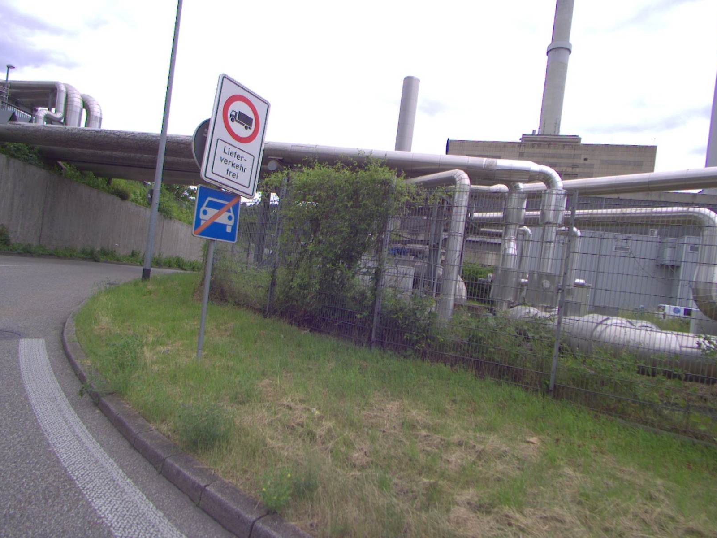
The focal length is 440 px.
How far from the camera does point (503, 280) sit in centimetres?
1558

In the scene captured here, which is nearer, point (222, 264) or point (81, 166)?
point (222, 264)

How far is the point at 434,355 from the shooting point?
648 centimetres

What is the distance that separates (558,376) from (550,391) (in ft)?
0.75

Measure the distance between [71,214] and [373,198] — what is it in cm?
2331

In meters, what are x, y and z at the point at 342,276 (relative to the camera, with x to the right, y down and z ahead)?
(-0.27, 0.13, 7.35)

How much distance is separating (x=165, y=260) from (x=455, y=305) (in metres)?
22.6

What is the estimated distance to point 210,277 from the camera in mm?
9920

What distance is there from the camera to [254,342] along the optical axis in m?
6.63

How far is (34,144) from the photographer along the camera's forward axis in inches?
826

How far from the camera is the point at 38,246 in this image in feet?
72.1

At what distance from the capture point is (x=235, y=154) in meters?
5.57

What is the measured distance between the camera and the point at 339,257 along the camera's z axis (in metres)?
7.13

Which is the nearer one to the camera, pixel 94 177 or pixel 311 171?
pixel 311 171

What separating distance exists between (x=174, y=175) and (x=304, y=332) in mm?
19473

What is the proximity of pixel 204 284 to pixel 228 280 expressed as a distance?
5.71ft

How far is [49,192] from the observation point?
2248cm

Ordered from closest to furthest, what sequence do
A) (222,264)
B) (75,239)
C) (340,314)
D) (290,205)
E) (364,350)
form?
(364,350), (340,314), (290,205), (222,264), (75,239)

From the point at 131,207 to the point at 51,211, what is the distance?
5965mm

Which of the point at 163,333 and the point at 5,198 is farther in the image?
the point at 5,198

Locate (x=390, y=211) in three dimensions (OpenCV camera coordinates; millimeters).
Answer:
(478, -822, 6606)

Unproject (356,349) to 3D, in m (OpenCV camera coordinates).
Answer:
(-0.02, 1.18, 6.70)

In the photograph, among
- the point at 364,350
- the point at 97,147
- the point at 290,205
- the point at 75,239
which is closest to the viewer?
the point at 364,350
